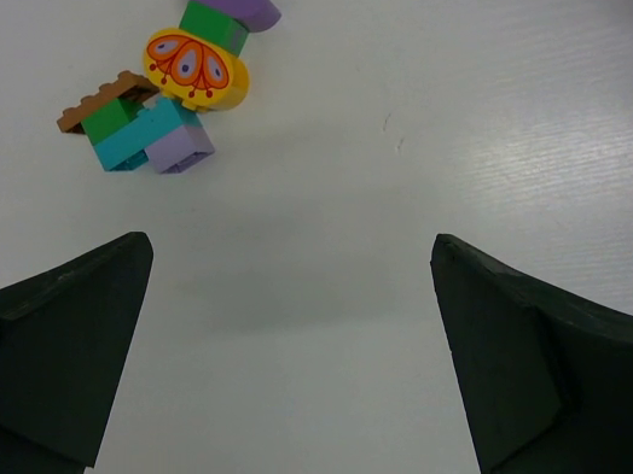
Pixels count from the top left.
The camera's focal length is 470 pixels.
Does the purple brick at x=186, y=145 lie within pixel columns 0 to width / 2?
yes

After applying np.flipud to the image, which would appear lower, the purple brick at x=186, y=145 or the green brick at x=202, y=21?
the green brick

